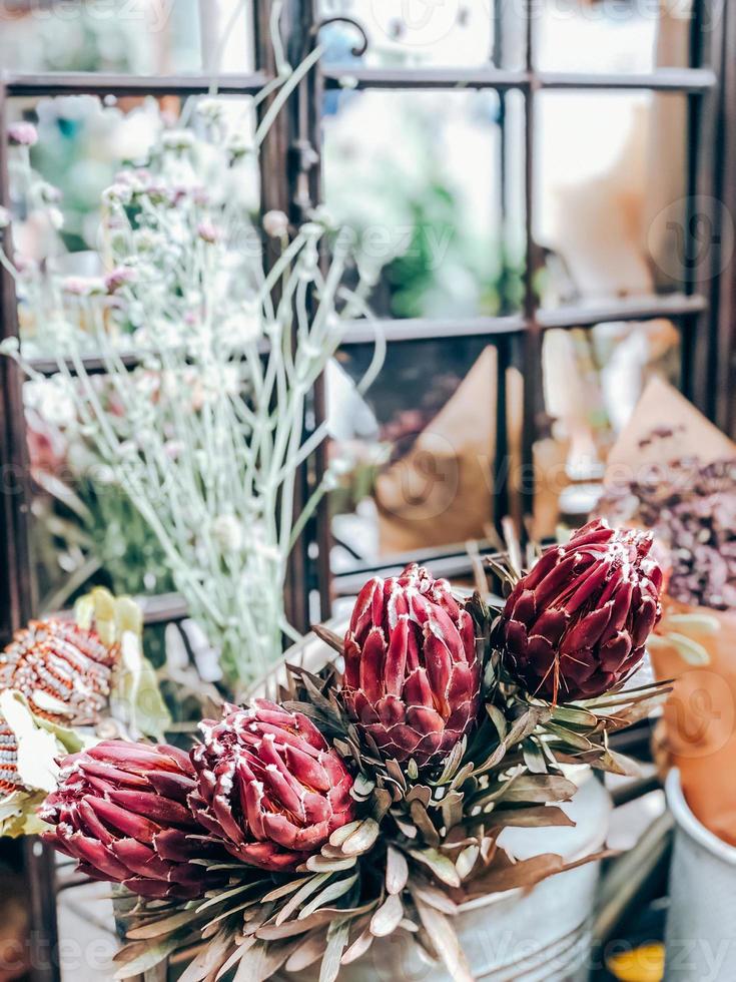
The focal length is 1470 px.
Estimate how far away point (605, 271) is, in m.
1.41
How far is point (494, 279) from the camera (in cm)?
134.5
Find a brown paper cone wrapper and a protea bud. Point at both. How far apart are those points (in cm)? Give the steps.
Brown paper cone wrapper: at (444, 471), depth ≈ 135.8 cm
Protea bud: at (411, 665), depth ≈ 89.1 cm
Gap across the image ≈ 13.1 cm
Depth gap = 135.8 - 89.1 = 46.7 cm
Distance = √(gap across the image² + depth gap²) = √(13.1² + 46.7²) = 48.5 cm
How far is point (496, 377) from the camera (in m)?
1.35
